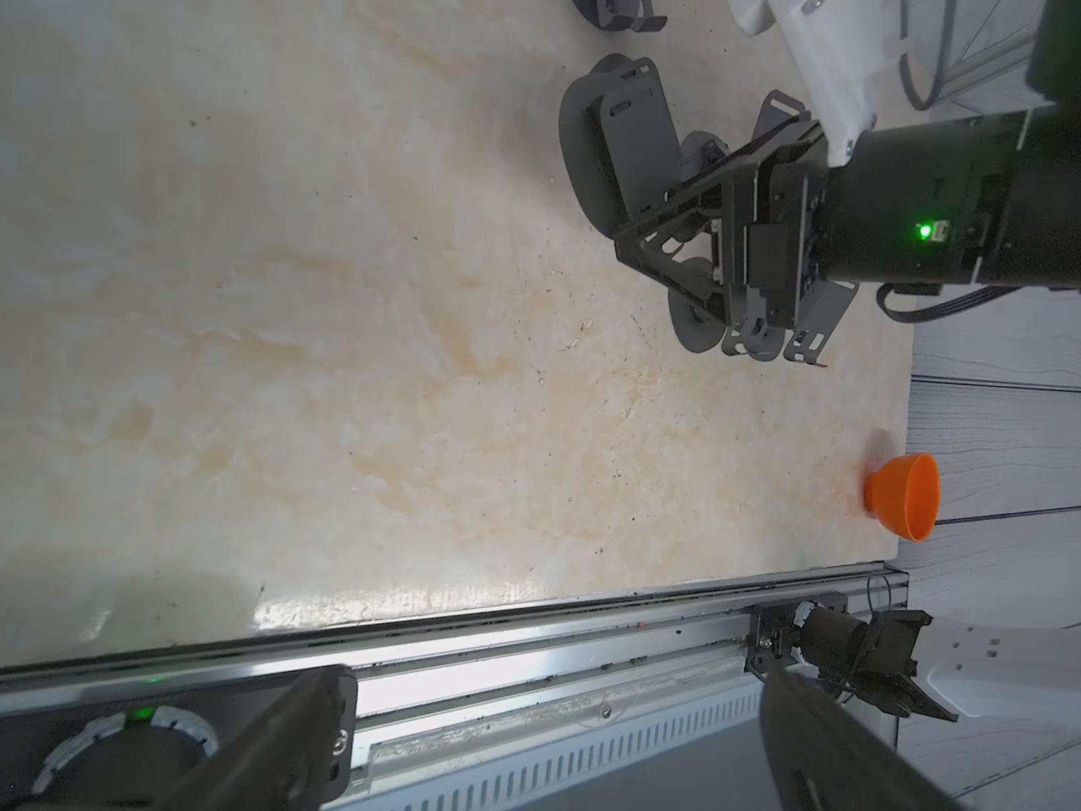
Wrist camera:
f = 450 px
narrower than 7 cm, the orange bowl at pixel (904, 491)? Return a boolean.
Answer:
false
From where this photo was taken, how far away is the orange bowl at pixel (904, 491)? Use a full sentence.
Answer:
From the lens, the orange bowl at pixel (904, 491) is about 57.4 cm away.
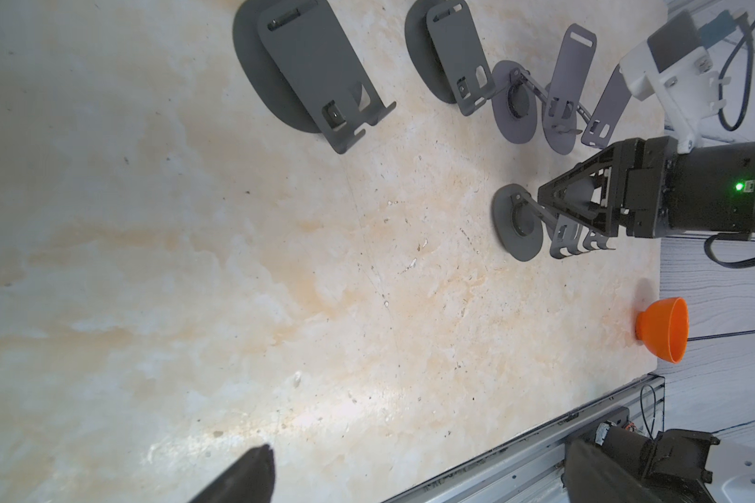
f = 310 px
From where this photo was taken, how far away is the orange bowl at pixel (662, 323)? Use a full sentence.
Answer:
From the lens, the orange bowl at pixel (662, 323) is about 54.0 cm away.
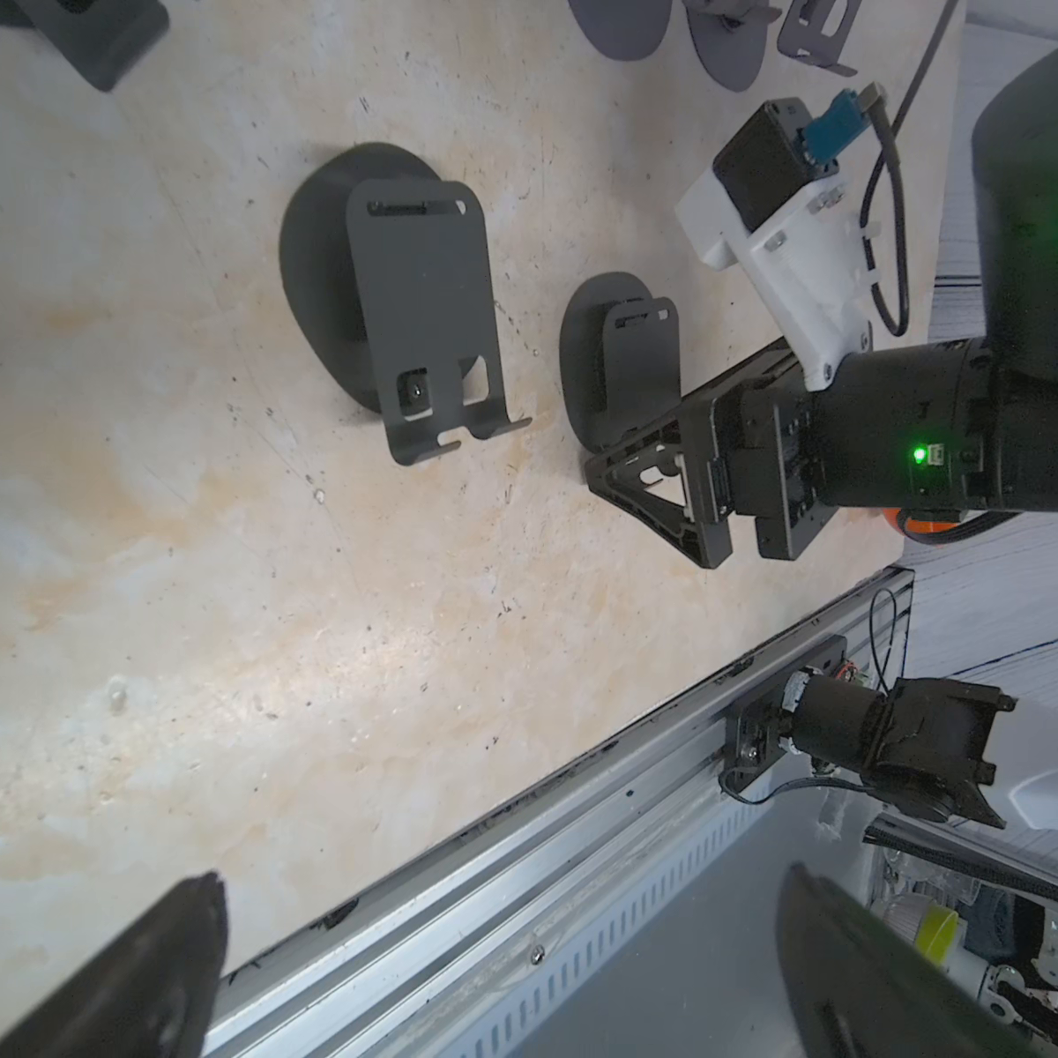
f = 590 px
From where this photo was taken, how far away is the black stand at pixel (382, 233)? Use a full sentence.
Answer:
From the lens, the black stand at pixel (382, 233) is about 19.0 cm away.
